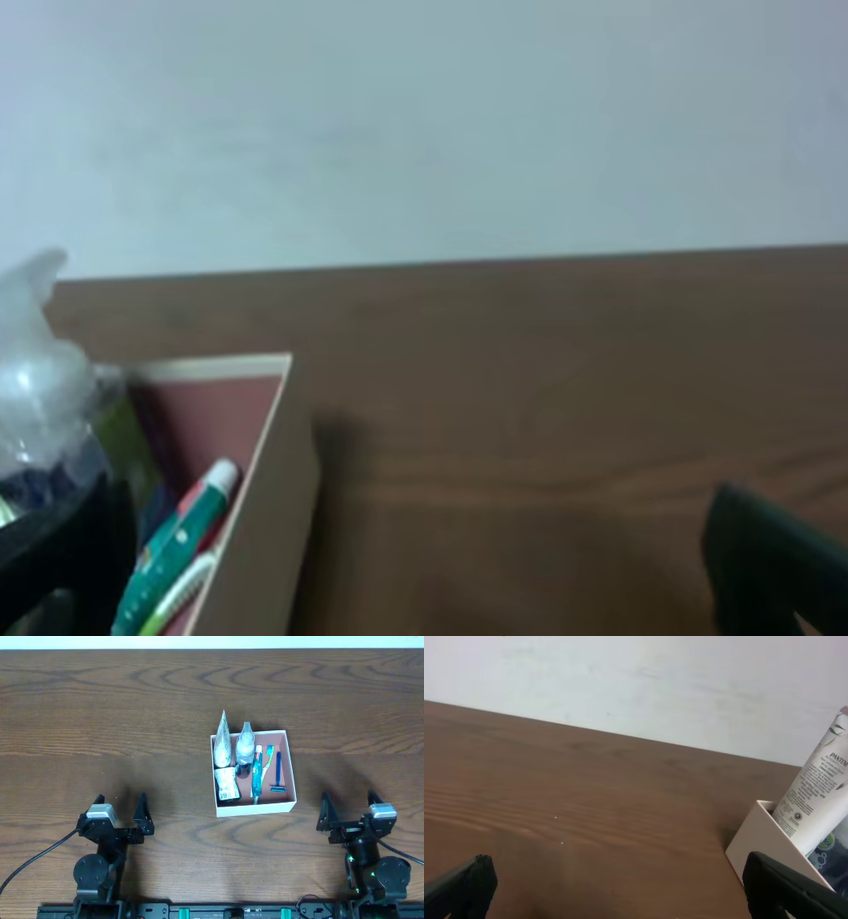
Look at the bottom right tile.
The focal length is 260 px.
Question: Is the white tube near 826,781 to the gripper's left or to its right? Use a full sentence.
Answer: Relative to the end effector, the white tube near 826,781 falls on the right.

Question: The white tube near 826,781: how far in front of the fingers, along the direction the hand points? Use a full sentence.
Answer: Looking down the gripper's axis, the fingertips are behind the white tube near 826,781 by 140 millimeters.

